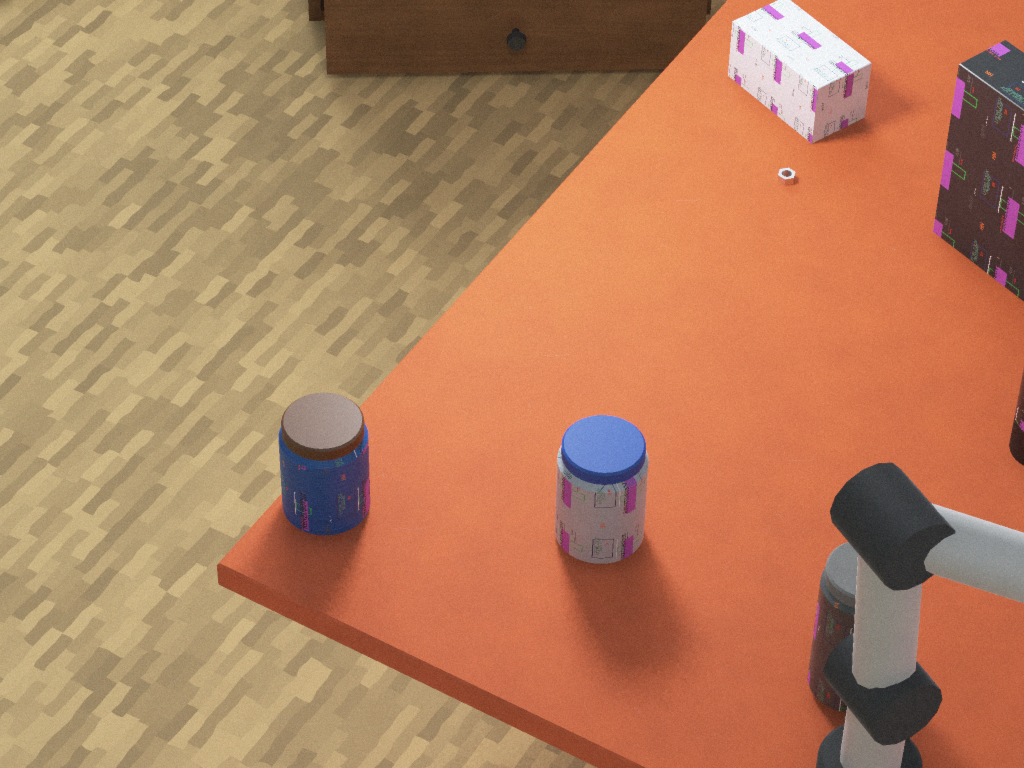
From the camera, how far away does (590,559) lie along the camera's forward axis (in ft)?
8.498

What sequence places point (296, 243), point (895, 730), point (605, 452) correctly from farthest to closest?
point (296, 243)
point (605, 452)
point (895, 730)

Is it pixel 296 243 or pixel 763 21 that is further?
pixel 296 243

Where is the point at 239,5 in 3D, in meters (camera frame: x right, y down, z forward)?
(-0.387, -0.538, 4.163)

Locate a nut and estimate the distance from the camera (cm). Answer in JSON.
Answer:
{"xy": [786, 179], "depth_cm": 296.1}

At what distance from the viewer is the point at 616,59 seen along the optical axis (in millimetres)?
4029

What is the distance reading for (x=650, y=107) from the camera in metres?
3.051

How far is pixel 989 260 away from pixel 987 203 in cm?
6.6

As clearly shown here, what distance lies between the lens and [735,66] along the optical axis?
3069 millimetres

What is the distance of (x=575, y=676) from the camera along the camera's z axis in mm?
2509

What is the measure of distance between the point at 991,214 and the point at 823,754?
66.2 cm

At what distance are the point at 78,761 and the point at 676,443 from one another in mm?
878

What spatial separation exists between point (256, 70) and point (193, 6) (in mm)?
173

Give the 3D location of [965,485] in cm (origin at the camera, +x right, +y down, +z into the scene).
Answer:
(41.4, 9.3, 267.4)

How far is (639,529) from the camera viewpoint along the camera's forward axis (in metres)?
2.589

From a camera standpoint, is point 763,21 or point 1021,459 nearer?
point 1021,459

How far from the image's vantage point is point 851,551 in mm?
2414

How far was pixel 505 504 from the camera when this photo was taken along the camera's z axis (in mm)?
2650
